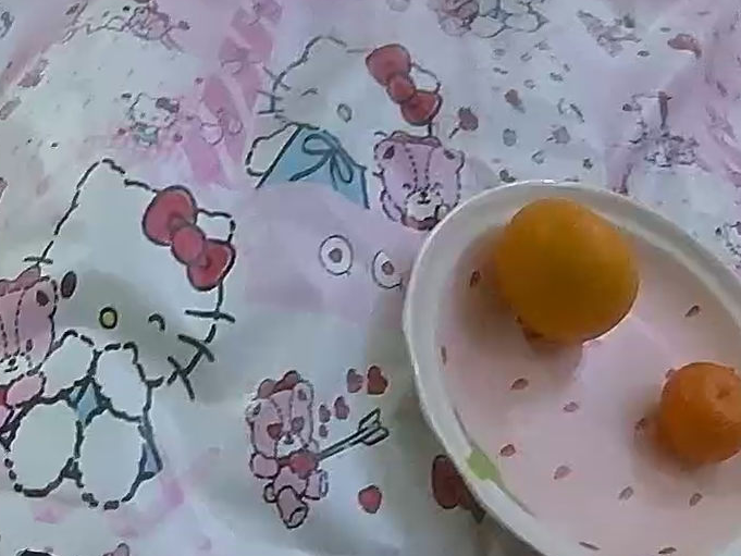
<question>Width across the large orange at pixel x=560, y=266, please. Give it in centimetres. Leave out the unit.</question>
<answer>6.1</answer>
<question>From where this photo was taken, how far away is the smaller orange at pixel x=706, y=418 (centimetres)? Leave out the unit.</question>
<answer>25.0</answer>
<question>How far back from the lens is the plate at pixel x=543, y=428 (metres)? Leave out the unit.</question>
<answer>0.265</answer>
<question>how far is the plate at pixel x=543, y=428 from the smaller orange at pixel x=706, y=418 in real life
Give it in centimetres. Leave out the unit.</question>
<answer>7.1</answer>
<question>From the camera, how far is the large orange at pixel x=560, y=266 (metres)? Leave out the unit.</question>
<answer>0.252</answer>
